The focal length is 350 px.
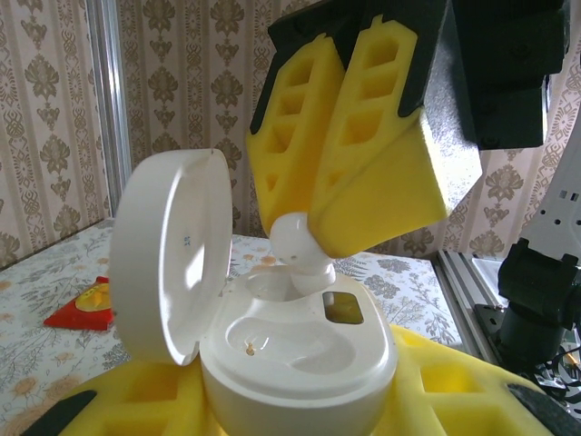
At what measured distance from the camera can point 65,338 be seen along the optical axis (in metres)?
0.427

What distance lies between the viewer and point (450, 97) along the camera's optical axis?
0.092 m

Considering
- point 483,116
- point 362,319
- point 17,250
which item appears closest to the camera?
point 362,319

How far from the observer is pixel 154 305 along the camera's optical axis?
2.01 inches

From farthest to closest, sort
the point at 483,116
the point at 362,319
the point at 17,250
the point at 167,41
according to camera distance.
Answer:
the point at 167,41
the point at 17,250
the point at 483,116
the point at 362,319

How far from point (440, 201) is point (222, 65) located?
708 mm

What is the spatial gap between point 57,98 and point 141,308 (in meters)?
0.760

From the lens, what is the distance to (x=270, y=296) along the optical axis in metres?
0.087

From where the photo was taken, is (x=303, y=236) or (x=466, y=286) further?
(x=466, y=286)

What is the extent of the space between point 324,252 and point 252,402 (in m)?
0.044

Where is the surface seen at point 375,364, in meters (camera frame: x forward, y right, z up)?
(0.061, 0.014, -0.025)

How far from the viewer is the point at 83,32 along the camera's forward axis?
68.1 centimetres

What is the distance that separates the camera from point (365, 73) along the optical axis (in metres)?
0.094

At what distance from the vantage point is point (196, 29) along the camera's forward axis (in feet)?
2.269

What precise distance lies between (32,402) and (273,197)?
396 millimetres

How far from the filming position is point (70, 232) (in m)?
0.714

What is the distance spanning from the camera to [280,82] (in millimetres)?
117

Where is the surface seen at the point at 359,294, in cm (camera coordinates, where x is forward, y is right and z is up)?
(8.8, 1.6, -1.9)

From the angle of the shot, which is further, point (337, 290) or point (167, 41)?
point (167, 41)

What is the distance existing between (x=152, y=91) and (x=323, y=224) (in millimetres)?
780

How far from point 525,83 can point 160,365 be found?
0.430ft

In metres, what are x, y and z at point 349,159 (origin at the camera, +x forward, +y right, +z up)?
(0.086, 0.013, 0.014)

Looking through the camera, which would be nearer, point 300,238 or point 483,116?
point 300,238
